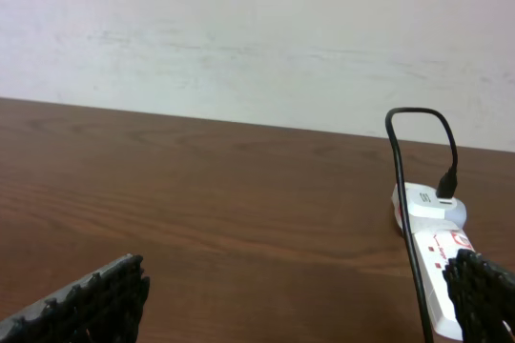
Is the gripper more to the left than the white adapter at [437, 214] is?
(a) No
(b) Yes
b

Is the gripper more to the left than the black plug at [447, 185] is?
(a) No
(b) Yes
b

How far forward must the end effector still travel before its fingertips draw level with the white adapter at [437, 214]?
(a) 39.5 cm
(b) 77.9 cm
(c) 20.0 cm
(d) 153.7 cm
c

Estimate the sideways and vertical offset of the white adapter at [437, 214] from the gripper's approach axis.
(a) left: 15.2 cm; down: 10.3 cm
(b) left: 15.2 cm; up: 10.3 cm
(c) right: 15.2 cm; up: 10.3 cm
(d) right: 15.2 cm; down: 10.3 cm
d

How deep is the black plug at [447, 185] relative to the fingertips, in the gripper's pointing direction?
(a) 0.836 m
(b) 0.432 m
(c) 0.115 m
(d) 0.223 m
d

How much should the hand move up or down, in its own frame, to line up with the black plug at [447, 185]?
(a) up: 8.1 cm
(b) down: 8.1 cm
b

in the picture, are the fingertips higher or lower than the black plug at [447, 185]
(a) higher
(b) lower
b

